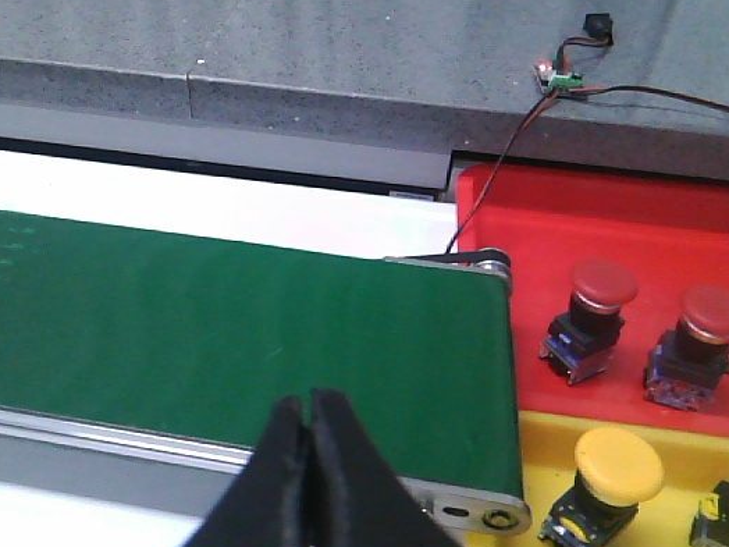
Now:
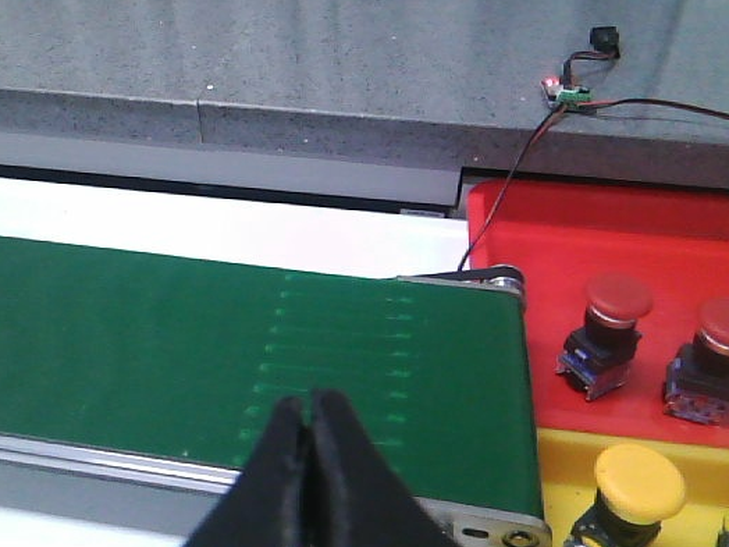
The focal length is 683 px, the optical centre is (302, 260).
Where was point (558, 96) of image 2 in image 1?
[551, 81]
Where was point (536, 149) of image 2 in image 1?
[527, 134]
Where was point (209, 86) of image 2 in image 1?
[200, 61]
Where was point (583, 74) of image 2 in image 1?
[576, 60]
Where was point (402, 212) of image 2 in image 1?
[391, 194]
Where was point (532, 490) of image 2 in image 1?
[512, 471]
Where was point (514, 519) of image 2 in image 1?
[494, 499]
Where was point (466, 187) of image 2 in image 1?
[456, 170]
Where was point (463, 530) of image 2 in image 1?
[444, 509]
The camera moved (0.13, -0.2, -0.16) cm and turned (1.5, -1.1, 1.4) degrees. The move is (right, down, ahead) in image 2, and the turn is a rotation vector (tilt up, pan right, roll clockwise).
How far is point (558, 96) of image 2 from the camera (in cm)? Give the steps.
Match in image 1: (551, 81)
Lens distortion: small
With the camera's turn undone = (551, 81) rotated by (-1.5, 1.1, -1.4) degrees = (560, 93)
Parallax in y = 93 - 96 = -3 px, too small to triangulate
Estimated depth ~ 53.9 cm
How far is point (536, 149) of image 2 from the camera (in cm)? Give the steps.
Match in image 1: (527, 134)
Lens distortion: small
With the camera's turn undone = (527, 134) rotated by (-1.5, 1.1, -1.4) degrees = (538, 146)
Parallax in y = 146 - 149 = -3 px, too small to triangulate
Estimated depth ~ 53.3 cm
